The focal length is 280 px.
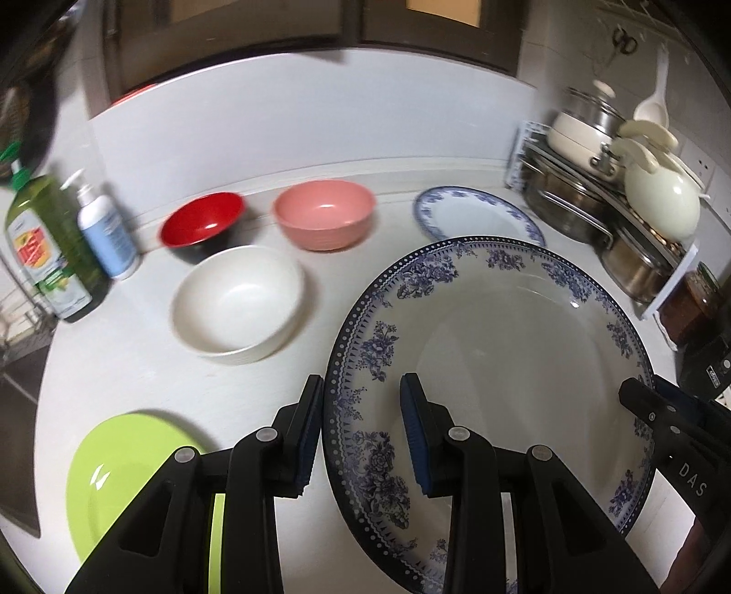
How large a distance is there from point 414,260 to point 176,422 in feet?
0.754

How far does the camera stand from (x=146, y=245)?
327mm

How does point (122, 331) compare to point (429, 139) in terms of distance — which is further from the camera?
point (429, 139)

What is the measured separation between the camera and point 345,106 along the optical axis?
309 mm

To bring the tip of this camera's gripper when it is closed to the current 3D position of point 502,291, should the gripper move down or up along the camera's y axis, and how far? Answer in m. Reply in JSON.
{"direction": "up", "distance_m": 0.046}

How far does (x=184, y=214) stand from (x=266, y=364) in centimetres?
23.9

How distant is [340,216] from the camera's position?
35.2 cm

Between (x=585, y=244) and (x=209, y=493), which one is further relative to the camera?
(x=585, y=244)

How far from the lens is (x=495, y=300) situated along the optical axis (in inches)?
5.88

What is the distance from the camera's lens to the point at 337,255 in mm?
326

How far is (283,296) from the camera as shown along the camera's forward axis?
0.263 metres

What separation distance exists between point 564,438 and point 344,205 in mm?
344

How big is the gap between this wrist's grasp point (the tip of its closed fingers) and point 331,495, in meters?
0.106

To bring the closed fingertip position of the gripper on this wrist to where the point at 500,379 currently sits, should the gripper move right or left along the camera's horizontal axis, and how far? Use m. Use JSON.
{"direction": "right", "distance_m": 0.076}

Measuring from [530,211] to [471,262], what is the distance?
1.353ft

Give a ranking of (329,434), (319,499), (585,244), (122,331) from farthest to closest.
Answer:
1. (585,244)
2. (122,331)
3. (319,499)
4. (329,434)

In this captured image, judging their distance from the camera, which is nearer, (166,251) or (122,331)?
(122,331)

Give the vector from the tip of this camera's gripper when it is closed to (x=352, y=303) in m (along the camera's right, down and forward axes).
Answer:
(-0.010, -0.042, 0.150)

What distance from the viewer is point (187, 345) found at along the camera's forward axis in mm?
188

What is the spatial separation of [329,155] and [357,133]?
0.175 feet

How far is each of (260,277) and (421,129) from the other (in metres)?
0.332

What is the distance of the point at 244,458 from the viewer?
0.065 meters

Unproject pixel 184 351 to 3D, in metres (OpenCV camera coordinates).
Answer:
(-0.176, 0.041, 0.236)

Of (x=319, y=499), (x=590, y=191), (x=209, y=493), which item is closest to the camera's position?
(x=209, y=493)

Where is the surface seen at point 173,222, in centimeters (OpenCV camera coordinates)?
(-24.3, -11.3, 28.8)

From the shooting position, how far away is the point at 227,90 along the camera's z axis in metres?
0.235

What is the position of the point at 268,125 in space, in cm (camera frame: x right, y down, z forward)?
(-12.3, -24.2, 29.5)
